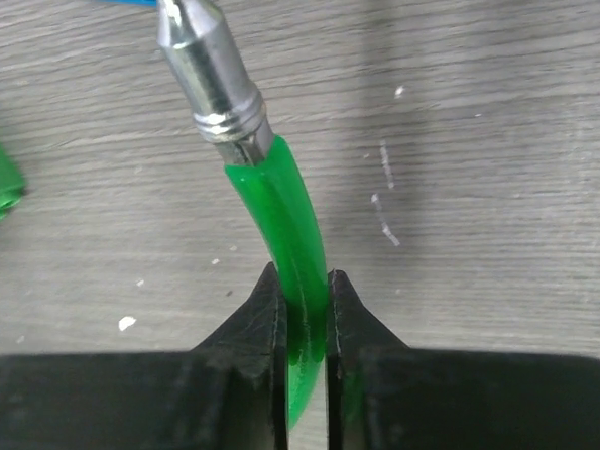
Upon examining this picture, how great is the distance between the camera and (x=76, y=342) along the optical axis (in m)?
0.24

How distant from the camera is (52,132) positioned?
0.651ft

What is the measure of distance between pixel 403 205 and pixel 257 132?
91mm

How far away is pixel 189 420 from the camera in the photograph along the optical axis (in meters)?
0.04

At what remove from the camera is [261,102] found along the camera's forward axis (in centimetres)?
7.7

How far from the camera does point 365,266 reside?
0.17 meters

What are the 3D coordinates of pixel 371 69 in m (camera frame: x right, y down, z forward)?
(0.024, -0.052, 0.144)

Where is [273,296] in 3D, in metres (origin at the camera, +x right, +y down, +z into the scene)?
(-0.006, 0.018, 0.110)

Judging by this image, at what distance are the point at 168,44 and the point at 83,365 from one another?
0.159 feet

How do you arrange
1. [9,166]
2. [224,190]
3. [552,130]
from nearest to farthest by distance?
[552,130], [224,190], [9,166]

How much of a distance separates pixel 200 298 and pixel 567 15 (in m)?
0.17

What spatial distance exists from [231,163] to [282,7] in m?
0.09

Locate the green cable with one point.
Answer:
(279,202)

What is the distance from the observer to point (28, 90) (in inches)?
7.69

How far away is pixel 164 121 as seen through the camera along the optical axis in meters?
0.18

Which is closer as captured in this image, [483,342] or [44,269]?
[483,342]

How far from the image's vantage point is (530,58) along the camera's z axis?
0.13 metres

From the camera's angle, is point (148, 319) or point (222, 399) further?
point (148, 319)
